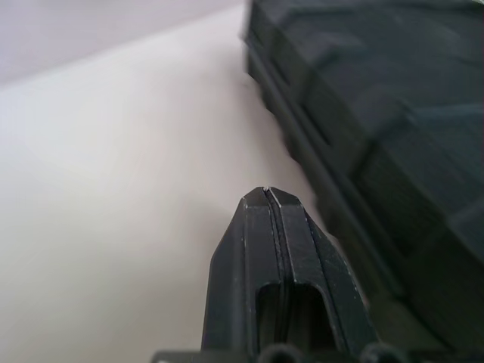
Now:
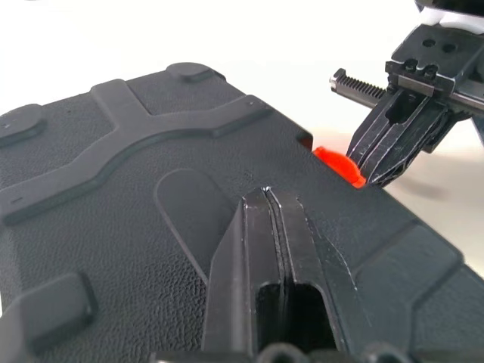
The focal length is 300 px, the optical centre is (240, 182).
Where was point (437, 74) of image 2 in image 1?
out of view
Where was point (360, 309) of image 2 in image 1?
on the gripper
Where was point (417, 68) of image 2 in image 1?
out of view
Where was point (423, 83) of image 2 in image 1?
out of view
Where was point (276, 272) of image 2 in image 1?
on the gripper
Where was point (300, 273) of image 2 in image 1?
on the gripper
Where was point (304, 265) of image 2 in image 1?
on the gripper
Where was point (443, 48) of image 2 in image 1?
out of view
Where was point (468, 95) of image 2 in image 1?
out of view
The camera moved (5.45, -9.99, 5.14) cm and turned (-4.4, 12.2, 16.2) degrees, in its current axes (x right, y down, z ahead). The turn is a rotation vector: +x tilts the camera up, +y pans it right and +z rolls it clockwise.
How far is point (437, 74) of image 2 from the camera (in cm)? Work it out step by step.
In image 1: out of view, so can't triangulate
Depth: about 13.8 cm
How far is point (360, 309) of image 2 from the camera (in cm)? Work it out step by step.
In image 1: it moves with the camera, so can't triangulate
Depth: about 5.8 cm
